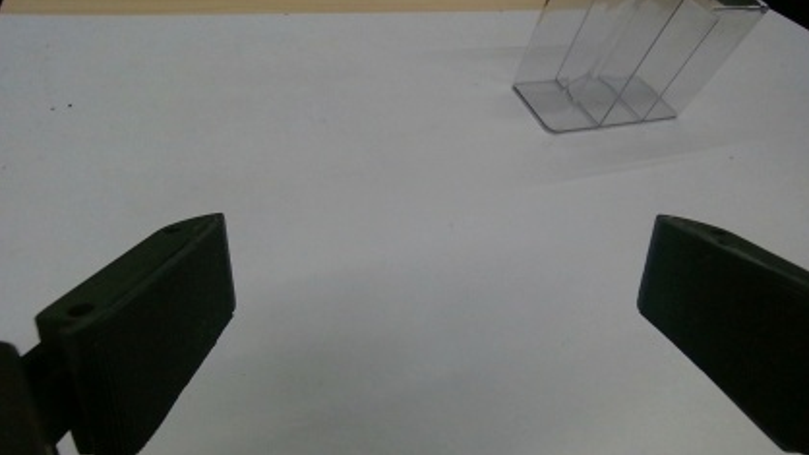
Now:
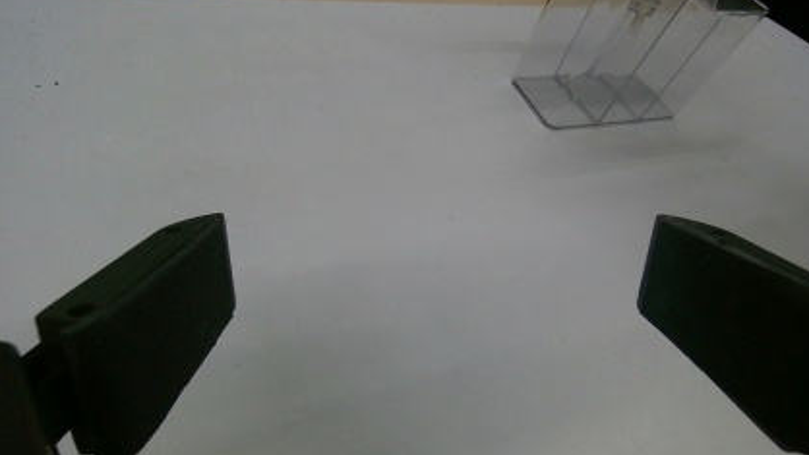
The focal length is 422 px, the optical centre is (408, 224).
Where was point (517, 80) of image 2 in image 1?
[517, 85]
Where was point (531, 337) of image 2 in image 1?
[531, 342]
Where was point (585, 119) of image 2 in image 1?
[586, 121]
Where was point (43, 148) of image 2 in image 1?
[57, 166]
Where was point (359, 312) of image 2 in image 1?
[359, 320]
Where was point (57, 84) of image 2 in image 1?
[70, 106]
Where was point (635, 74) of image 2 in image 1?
[636, 74]
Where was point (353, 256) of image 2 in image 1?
[354, 264]
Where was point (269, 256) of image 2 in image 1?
[272, 266]
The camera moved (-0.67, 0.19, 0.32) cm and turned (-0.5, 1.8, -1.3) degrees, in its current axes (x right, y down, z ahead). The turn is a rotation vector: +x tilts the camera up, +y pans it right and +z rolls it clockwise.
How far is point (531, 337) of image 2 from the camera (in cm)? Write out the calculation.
Same point in image 1: (531, 342)
Lens distortion: small
Without the rotation = (531, 342) rotated by (0.5, -1.8, 1.3) degrees = (514, 340)
Disparity in x = 514 - 531 = -17 px
Pixels from centre = 514 - 408 = 106 px
Depth = (focal length × move right - pixels from centre × move ahead) / disparity = (422 × (-0.67) - 106 × 0.32) / (-17) = (-282.74 - 33.92) / (-17) = -316.66 / (-17) = 18.6 cm
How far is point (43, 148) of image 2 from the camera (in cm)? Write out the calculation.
Same point in image 1: (57, 166)
Lens distortion: small
Without the rotation = (57, 166) rotated by (0.5, -1.8, 1.3) degrees = (35, 152)
Disparity in x = 35 - 43 = -8 px, too small to triangulate
Depth by eye ≈ 20.1 cm
